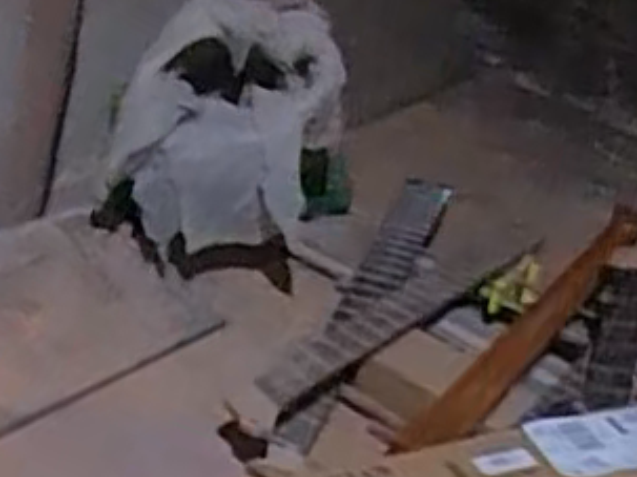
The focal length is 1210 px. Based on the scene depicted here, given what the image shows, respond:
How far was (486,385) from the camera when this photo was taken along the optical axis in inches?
53.20

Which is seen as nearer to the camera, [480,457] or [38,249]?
[480,457]

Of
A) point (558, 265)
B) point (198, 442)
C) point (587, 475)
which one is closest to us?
point (587, 475)

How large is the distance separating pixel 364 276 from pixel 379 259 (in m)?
0.029

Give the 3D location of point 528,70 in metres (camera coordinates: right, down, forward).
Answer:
(0.352, -0.282, 2.021)

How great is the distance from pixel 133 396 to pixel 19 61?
19.02 inches

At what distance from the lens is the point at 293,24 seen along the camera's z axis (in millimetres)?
1469

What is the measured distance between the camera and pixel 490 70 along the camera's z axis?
2.056m

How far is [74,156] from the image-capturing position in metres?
1.524

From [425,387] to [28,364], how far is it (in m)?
0.450

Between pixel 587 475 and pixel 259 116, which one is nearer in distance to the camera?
pixel 587 475

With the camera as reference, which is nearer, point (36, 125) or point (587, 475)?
point (587, 475)

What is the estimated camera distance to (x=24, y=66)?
156.5 centimetres

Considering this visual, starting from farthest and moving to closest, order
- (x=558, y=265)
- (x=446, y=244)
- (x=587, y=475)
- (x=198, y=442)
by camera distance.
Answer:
(x=446, y=244) > (x=558, y=265) > (x=198, y=442) > (x=587, y=475)

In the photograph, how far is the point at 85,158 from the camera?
4.934 feet

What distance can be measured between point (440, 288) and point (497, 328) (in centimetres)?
9.4

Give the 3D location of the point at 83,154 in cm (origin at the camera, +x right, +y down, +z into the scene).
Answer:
(-29.5, -10.5, 150.8)

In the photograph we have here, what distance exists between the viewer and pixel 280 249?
5.102 feet

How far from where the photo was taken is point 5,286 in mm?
1476

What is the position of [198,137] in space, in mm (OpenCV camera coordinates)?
(-142, -120, 1434)

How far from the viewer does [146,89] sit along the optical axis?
4.835ft

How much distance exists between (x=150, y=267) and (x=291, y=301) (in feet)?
0.604

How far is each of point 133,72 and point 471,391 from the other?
1.816 ft
